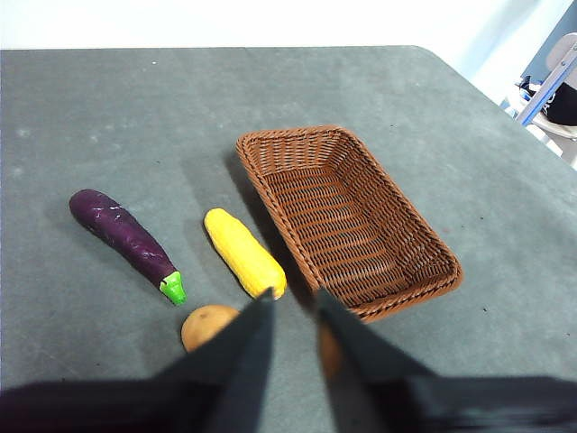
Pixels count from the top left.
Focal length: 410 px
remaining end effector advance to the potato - 192 millimeters
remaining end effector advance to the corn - 289 millimeters
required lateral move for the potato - Left
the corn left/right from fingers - Left 55 millimeters
